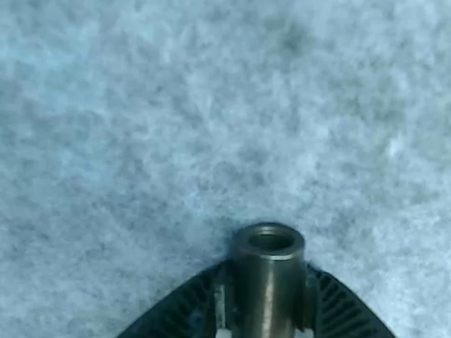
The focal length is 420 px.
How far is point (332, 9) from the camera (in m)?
0.089
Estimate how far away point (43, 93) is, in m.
0.098
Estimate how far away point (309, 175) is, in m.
0.104
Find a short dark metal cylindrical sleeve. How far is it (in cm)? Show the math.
Pixel: (266, 300)
Opposite edges: (233, 293), (301, 293)
Size in pixels = 301 - 233 = 68 px
Physical size ≈ 1.7 cm
Distance = focal length * physical size / size in pixels = 420 * 1.7 / 68 = 10.5 cm
